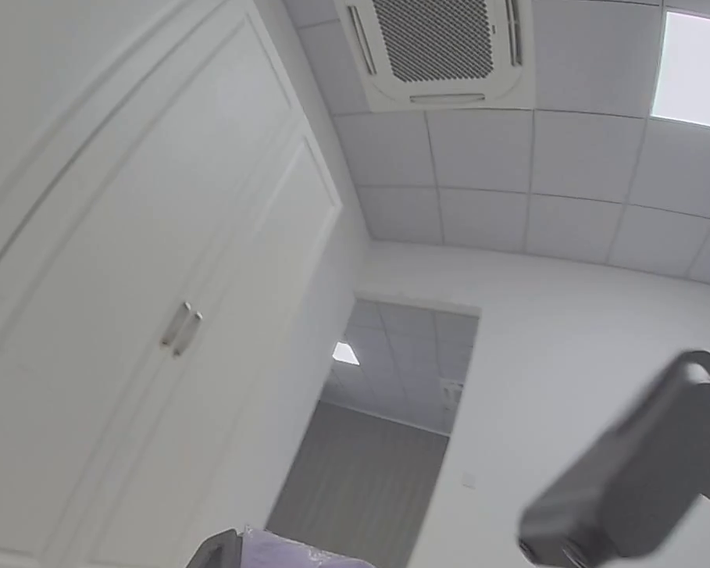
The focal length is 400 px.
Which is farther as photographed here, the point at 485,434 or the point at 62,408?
the point at 485,434

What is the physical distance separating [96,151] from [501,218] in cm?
257.7

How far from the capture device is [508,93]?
1966mm

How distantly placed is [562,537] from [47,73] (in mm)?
747

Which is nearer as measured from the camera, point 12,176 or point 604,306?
point 12,176

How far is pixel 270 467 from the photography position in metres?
2.371

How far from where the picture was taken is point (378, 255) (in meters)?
3.270

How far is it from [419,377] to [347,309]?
88.05 inches

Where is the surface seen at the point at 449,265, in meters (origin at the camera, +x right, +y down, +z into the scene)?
(0.690, -0.141, 3.035)

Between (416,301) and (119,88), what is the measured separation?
102.04 inches

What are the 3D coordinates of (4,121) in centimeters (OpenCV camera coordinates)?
(-45.8, -24.5, 40.3)

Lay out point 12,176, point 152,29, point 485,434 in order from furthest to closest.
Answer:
point 485,434 → point 152,29 → point 12,176

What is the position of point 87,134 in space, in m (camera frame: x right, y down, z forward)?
(-0.407, -0.253, 0.535)

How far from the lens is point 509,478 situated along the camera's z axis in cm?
212.4

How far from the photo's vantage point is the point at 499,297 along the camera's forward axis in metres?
2.782

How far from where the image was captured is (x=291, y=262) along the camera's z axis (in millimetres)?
1180

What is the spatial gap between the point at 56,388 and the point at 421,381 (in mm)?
4751

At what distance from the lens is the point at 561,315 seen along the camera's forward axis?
2.587 m

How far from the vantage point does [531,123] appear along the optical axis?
2.096 meters

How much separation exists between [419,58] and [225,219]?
1.576 metres

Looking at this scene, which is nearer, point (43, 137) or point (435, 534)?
point (43, 137)

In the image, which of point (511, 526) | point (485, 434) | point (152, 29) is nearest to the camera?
point (152, 29)

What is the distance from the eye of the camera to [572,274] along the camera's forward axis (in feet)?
8.929
